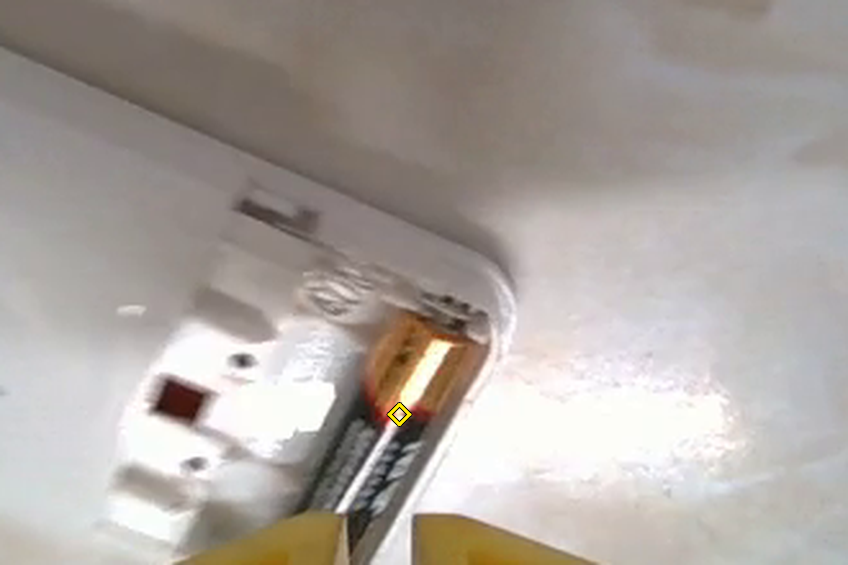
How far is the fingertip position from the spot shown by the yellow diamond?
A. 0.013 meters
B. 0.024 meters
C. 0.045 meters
B. 0.024 meters

